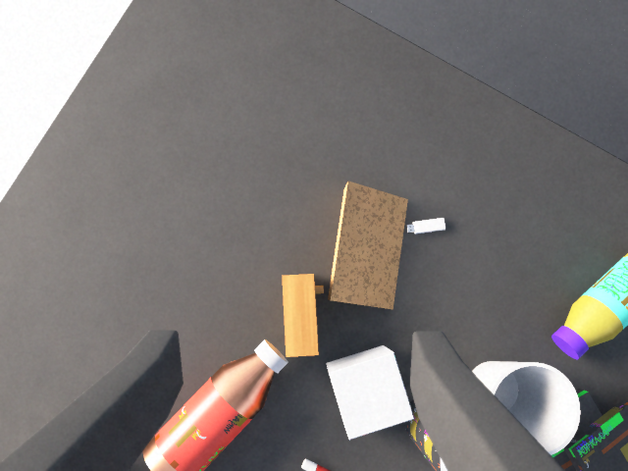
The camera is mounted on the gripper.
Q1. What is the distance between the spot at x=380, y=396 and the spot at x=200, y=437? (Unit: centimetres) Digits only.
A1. 15.7

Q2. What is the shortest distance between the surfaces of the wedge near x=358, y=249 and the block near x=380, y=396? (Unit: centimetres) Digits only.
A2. 3.6

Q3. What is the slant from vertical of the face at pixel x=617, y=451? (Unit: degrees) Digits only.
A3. 79

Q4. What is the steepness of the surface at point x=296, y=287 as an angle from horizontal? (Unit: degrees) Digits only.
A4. 0

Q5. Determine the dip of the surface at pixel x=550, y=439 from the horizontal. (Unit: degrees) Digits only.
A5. 83

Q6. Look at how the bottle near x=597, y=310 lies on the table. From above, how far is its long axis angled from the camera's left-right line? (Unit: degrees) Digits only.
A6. 41

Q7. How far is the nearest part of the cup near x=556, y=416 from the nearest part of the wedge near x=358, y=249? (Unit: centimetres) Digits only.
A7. 9.6

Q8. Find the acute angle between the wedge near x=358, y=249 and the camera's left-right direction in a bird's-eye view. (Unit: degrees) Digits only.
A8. 81

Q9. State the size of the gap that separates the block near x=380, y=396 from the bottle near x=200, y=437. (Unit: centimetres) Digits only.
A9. 3.6

